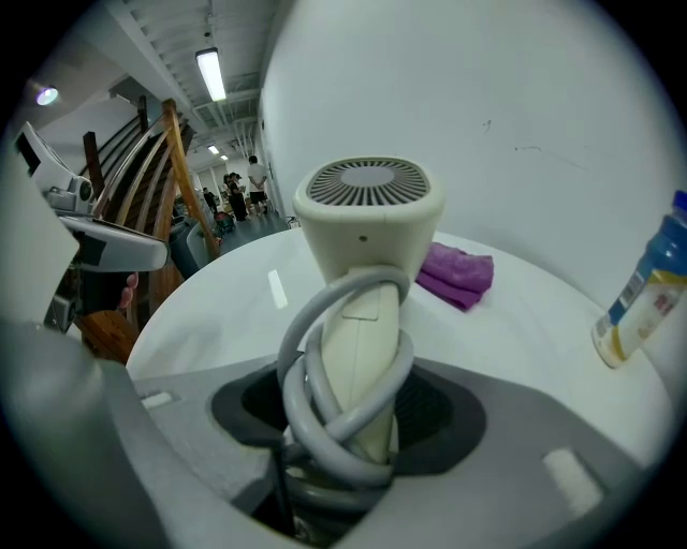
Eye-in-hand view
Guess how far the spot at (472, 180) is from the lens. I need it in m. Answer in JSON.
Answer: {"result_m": 0.250}
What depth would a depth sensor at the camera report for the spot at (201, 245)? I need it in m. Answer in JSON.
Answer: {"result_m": 1.609}
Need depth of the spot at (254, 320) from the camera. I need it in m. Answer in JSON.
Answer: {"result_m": 0.168}
